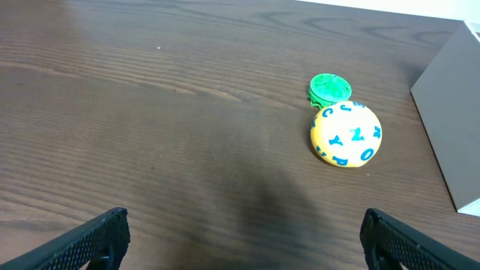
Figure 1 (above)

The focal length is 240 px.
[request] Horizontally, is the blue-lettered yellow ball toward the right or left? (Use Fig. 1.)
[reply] Right.
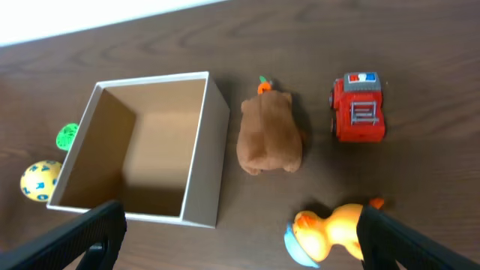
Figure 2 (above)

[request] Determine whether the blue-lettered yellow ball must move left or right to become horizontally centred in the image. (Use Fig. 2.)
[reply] Right.
